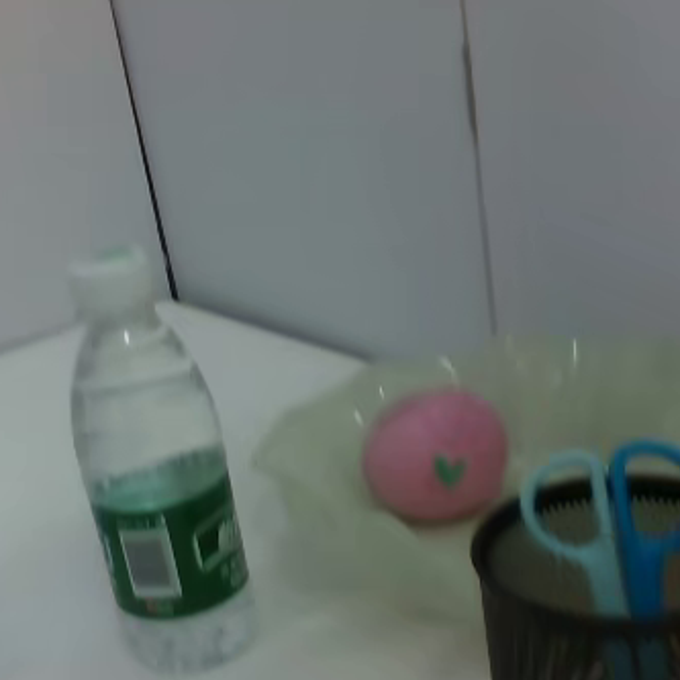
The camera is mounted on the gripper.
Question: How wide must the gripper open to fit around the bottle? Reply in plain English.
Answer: Around 2.3 in, I'd say.

